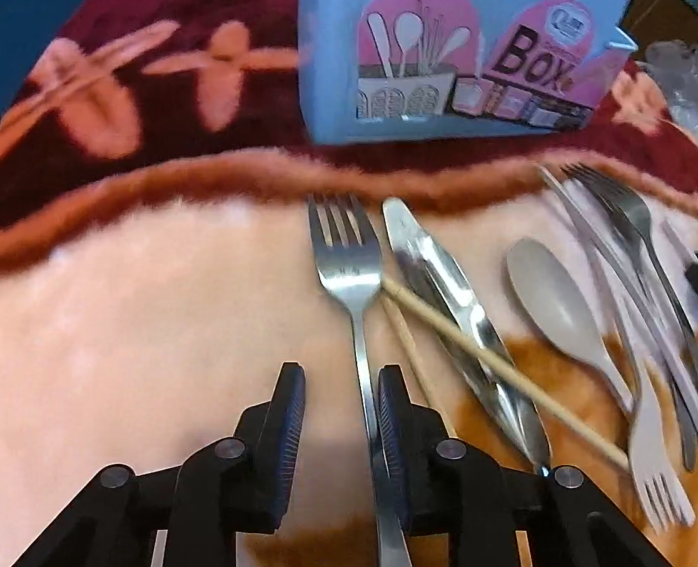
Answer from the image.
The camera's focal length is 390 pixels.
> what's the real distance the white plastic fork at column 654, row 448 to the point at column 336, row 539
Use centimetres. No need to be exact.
13cm
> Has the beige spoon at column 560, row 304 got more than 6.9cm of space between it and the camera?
yes
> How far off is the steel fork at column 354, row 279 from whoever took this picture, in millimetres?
130mm
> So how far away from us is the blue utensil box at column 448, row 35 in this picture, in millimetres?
126mm
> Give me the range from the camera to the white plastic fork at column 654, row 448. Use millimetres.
109mm
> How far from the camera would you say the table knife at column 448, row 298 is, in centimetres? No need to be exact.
13cm
